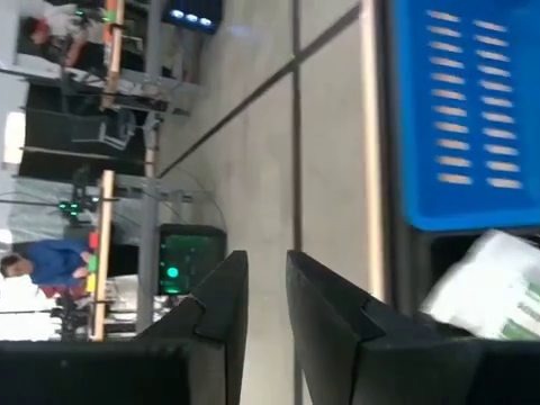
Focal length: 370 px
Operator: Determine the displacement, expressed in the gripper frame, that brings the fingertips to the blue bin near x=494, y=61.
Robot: Right by 3.9in / up by 2.4in / forward by 2.7in
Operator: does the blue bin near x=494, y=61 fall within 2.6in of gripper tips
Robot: No
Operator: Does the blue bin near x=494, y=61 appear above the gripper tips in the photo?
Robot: Yes
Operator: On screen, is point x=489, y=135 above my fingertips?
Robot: Yes
